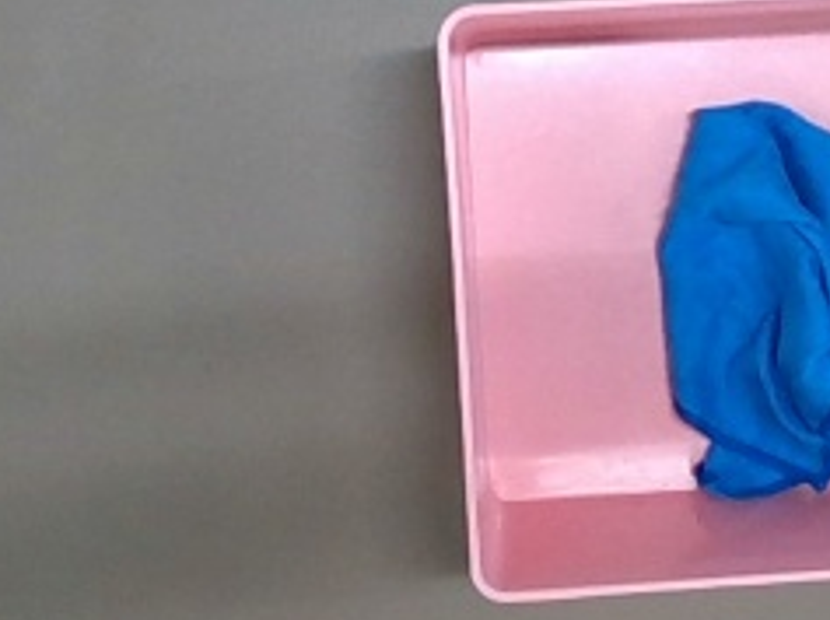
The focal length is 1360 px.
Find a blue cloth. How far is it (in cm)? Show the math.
Pixel: (786, 229)
Edges: (763, 103), (821, 484)
Size in pixels = sqrt((821 - 763)^2 + (484 - 103)^2) = 385 px
Physical size: about 17.2 cm
Distance = focal length * physical size / size in pixels = 1360 * 17.2 / 385 = 60.8 cm
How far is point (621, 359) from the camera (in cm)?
63.7
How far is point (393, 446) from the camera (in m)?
0.64
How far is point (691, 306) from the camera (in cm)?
61.9
